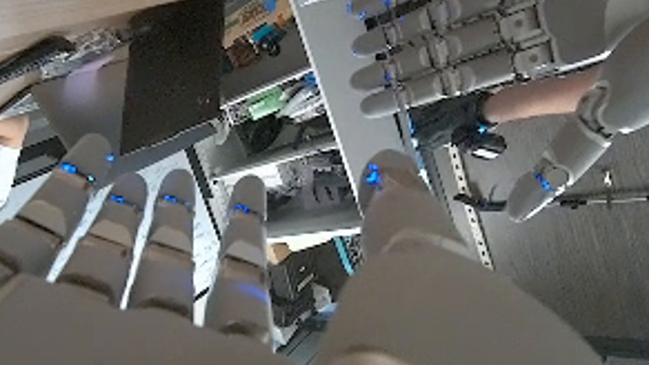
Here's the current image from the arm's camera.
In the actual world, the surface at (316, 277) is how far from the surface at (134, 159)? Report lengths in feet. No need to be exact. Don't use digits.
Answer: Six feet.
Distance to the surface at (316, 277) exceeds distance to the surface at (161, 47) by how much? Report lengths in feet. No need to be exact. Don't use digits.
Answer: Six feet.
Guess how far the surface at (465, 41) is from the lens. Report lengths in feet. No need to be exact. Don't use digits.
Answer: One foot.
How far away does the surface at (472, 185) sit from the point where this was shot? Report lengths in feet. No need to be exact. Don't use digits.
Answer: Seven feet.
